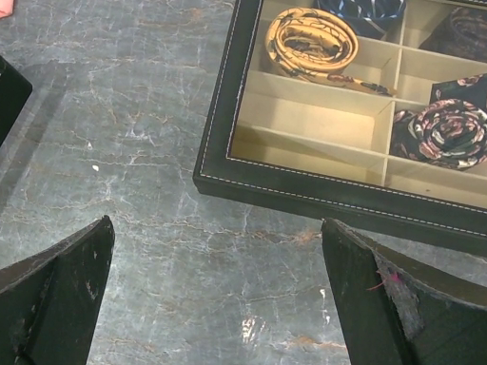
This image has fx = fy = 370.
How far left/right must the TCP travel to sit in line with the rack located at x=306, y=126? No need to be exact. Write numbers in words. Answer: Right three inches
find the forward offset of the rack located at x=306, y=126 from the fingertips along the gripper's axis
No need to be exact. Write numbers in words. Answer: Eight inches
